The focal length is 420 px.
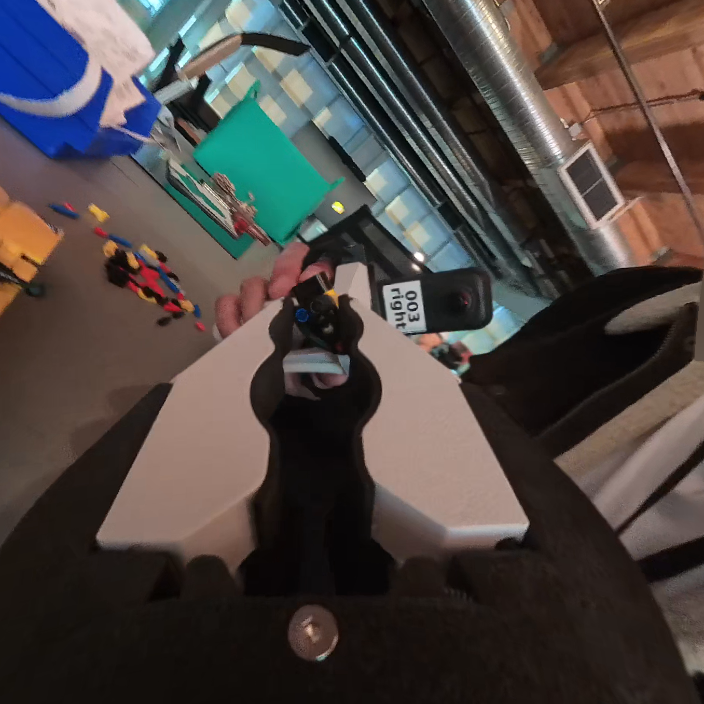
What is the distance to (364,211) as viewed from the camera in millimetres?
1472

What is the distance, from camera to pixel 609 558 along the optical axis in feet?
0.21

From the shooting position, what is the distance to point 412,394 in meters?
0.09

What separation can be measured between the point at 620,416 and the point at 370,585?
20.0 cm

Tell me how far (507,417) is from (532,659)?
0.04m

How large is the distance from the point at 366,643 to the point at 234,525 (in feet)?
0.09

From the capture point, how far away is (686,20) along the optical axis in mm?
2523

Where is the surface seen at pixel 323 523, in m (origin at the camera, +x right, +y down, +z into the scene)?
(-0.020, 0.113, 0.279)

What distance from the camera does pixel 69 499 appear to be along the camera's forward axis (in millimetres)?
67

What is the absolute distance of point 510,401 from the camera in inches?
13.81

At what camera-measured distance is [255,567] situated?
0.21m

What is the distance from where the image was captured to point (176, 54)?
8.595ft

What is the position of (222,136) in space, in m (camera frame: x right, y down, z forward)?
(-0.407, -0.674, 1.266)

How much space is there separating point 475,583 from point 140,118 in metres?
0.67

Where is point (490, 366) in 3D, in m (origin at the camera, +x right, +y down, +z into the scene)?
(0.127, 0.014, 0.397)

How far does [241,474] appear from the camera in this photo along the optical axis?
7.3 cm

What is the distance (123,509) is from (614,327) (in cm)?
37.7
